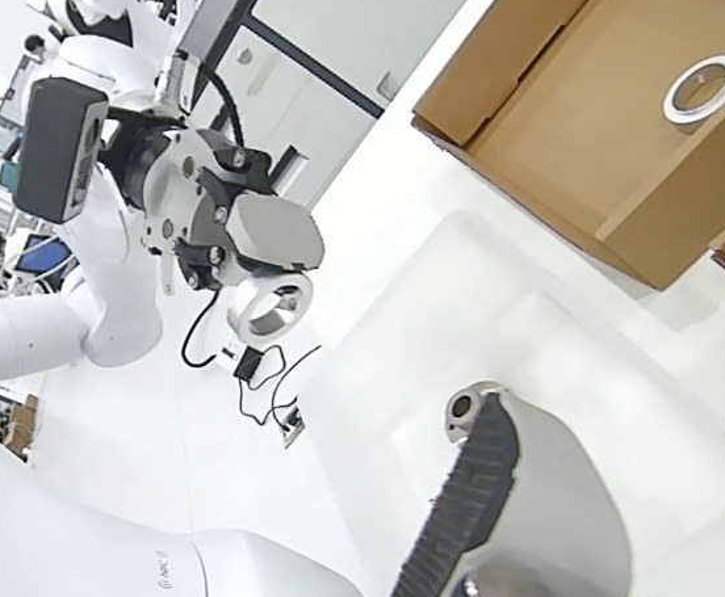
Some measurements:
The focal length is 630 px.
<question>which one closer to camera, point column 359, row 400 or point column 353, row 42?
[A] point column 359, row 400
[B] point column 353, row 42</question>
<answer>A</answer>
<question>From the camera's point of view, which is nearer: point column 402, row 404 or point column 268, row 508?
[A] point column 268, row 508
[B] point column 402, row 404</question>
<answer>B</answer>
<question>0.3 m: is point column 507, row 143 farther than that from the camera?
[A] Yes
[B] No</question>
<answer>A</answer>
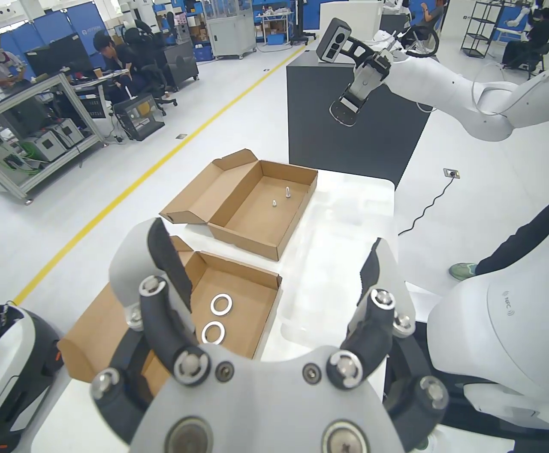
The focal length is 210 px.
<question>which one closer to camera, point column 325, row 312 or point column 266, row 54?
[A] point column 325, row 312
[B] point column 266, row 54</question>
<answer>A</answer>
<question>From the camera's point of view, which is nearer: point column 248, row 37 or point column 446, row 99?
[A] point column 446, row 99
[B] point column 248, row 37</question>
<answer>A</answer>
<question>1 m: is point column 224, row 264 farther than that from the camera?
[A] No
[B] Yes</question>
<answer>A</answer>
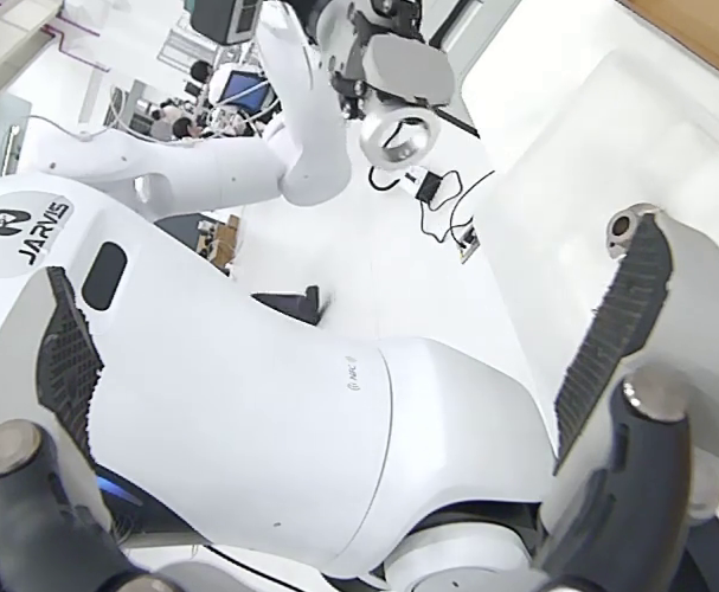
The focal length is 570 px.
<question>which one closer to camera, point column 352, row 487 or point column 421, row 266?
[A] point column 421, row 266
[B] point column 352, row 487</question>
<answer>B</answer>
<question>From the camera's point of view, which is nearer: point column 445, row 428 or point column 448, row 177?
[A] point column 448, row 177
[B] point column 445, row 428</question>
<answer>B</answer>
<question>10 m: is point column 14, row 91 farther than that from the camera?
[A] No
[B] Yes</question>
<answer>A</answer>
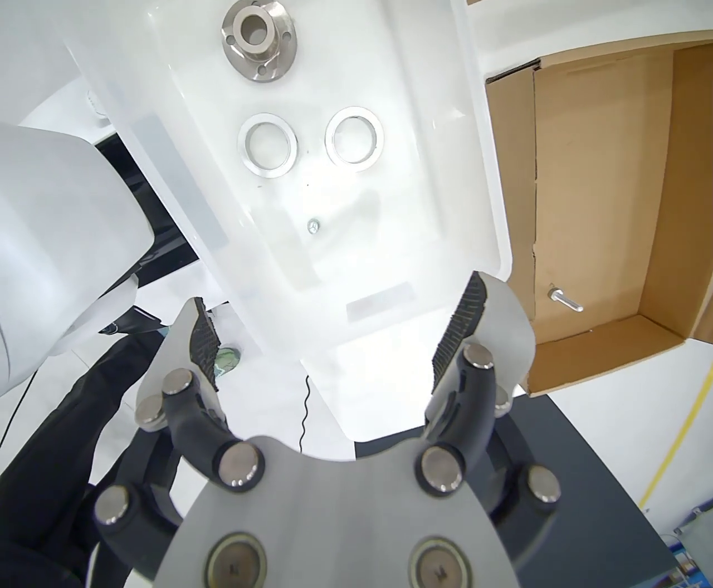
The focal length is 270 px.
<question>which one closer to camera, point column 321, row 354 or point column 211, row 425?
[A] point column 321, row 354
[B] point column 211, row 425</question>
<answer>B</answer>
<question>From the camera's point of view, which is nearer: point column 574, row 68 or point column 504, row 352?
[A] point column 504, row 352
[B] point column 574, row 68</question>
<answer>A</answer>
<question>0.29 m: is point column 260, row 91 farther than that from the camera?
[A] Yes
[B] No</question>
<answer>B</answer>
